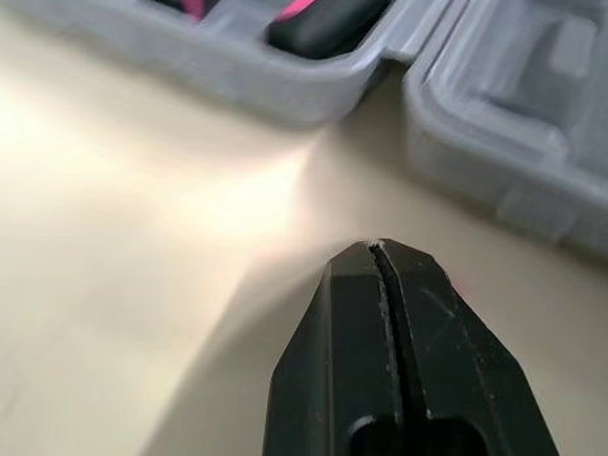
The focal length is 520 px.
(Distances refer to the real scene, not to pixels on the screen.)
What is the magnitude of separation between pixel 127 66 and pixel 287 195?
0.161 ft

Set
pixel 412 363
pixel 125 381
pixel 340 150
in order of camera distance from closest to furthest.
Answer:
pixel 412 363
pixel 125 381
pixel 340 150

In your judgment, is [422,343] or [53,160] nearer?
[422,343]

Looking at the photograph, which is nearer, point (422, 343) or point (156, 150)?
point (422, 343)

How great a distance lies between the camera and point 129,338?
91 mm

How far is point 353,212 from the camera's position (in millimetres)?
102

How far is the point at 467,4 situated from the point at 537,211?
53mm

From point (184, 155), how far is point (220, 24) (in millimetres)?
32

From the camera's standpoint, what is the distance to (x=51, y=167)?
107 millimetres

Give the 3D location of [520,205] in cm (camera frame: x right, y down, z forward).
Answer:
(4.1, -0.4, 9.5)

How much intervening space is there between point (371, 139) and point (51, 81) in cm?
7.2

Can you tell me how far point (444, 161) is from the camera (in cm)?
9.6

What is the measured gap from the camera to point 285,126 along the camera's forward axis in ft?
0.369

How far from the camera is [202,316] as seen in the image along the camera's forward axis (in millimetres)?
94

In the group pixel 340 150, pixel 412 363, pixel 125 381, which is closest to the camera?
pixel 412 363

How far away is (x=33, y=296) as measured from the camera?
0.094 m

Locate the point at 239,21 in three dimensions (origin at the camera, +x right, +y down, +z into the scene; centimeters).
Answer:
(-1.5, -4.7, 11.7)

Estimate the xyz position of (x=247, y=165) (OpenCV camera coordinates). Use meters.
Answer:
(-0.012, -0.013, 0.107)

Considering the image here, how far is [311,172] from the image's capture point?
106 mm

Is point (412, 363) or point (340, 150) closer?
point (412, 363)

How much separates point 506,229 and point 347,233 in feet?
0.103

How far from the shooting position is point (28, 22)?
0.397 feet
